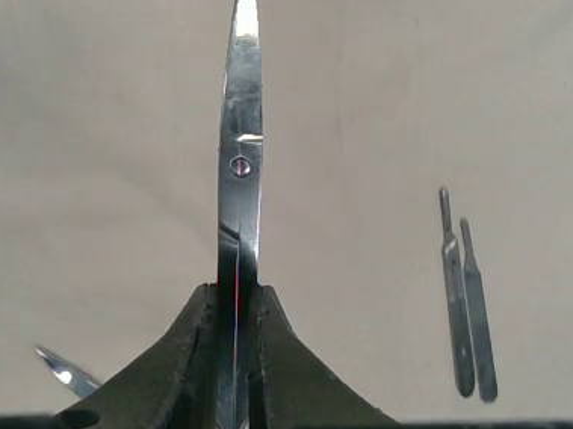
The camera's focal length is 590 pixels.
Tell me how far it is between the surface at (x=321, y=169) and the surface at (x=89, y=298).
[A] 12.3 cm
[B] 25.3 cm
[A]
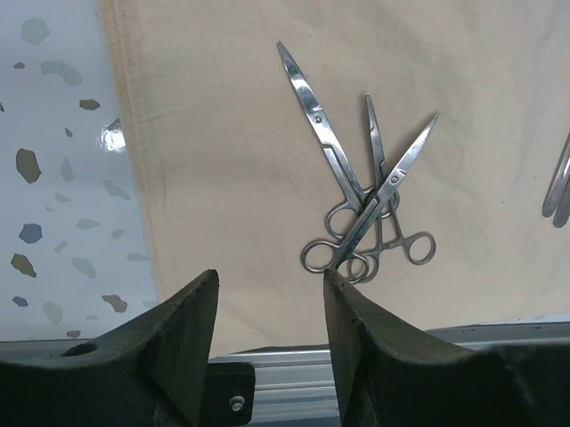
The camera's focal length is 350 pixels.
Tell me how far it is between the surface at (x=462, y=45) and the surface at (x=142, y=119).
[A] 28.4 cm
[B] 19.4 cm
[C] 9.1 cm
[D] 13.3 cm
[B]
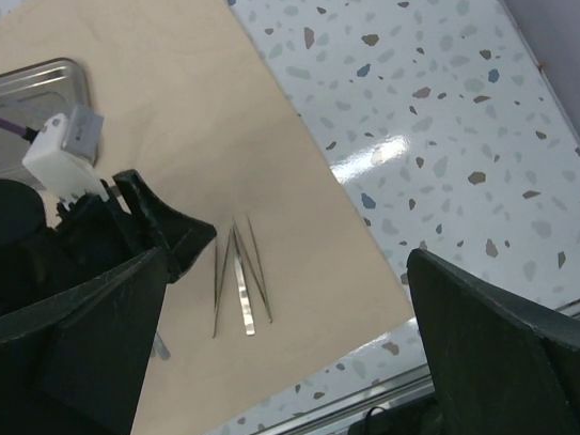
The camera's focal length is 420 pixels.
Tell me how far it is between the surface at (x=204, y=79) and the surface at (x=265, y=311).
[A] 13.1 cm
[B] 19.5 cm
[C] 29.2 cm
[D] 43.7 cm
[C]
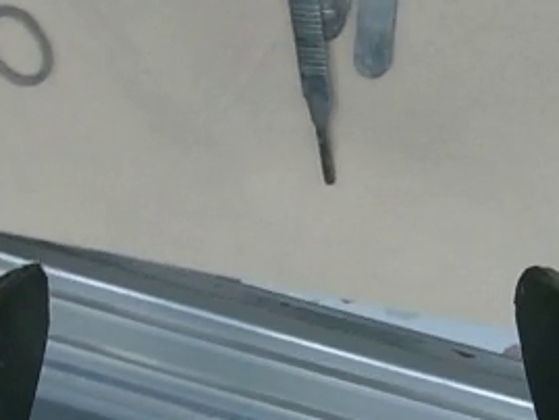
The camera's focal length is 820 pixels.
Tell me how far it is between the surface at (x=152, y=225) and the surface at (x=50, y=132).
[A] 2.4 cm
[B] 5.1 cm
[B]
